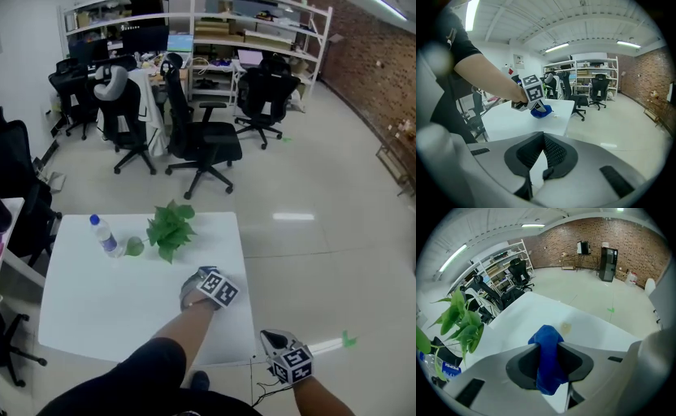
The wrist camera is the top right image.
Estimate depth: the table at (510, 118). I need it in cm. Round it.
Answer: 38 cm from the camera.
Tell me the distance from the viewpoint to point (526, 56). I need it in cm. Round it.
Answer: Point (526, 56) sits about 237 cm away.
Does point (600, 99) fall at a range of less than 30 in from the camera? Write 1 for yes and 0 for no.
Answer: 0
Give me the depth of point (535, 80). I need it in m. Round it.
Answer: Close to 0.20 m.
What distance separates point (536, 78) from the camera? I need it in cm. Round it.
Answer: It's 21 cm away.
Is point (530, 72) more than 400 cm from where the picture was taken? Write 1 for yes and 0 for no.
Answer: 0
